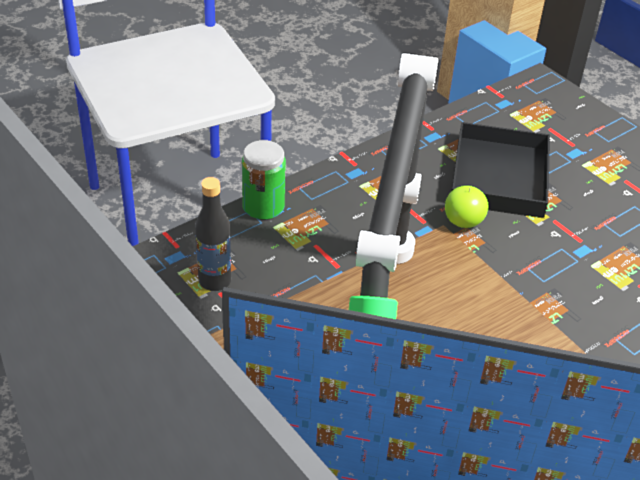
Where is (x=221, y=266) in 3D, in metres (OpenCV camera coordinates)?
(-0.175, 0.047, 1.795)

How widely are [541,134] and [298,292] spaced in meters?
0.67

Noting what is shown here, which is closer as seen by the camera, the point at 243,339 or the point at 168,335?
the point at 168,335

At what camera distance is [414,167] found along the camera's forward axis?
177.0cm

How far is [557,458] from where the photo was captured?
4.222 feet

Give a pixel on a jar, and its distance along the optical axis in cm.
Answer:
[263, 179], 190.0 cm

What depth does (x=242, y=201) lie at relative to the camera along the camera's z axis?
6.511 ft

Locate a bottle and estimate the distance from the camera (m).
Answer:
[213, 239], 1.744 m

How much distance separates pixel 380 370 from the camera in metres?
1.24

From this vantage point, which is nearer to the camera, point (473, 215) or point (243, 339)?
point (243, 339)

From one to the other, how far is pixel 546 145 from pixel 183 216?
1159 mm

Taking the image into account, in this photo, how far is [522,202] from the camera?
2.00 m

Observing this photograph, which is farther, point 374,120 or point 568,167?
point 374,120

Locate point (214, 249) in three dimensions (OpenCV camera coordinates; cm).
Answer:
(-18.4, 1.7, 176.1)

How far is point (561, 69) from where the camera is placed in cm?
332.2

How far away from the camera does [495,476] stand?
1340mm

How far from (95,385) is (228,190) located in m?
1.66

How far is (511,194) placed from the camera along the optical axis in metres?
2.06

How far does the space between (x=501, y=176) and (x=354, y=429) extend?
91.5cm
